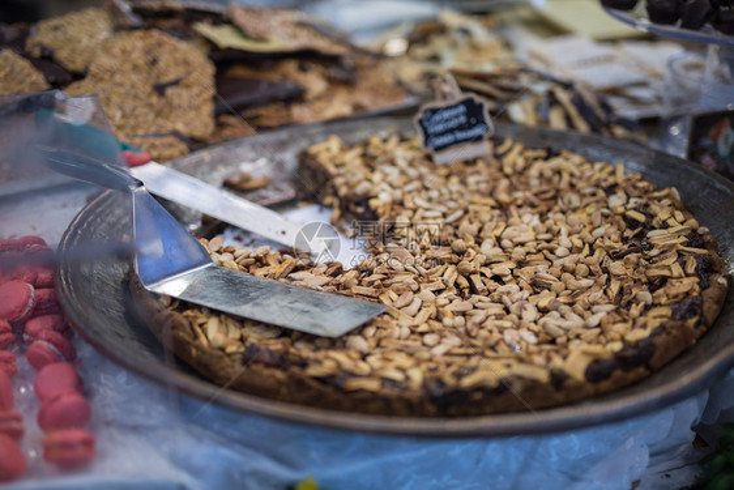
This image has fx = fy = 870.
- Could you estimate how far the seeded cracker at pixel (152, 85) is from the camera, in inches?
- Its depth is about 31.5 inches.
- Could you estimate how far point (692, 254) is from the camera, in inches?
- Its depth is about 23.5 inches.
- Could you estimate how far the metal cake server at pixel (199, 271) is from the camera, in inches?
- Its depth is about 23.2 inches.
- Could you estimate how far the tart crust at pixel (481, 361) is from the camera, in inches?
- Its depth is about 20.0 inches.
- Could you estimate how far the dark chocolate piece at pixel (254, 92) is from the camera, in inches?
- Its depth is about 33.9 inches.
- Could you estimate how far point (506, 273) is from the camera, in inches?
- Its depth is about 23.7 inches.
